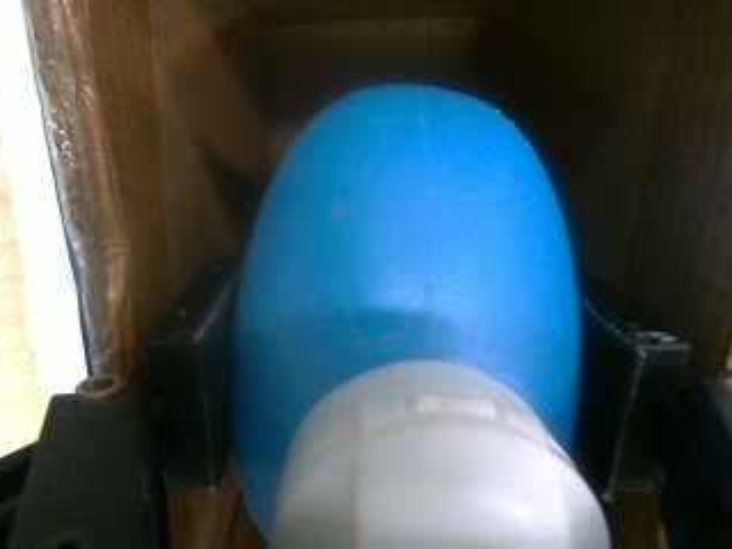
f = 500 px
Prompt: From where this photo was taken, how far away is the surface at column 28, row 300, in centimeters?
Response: 24.3cm

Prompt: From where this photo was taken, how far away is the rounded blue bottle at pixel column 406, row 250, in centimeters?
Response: 7.3cm

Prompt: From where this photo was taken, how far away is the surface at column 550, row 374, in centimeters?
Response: 7.9cm

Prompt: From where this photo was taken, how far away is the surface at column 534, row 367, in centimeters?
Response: 7.7cm

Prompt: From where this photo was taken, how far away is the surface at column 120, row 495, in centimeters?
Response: 5.1cm

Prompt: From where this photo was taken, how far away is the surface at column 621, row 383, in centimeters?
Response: 7.7cm

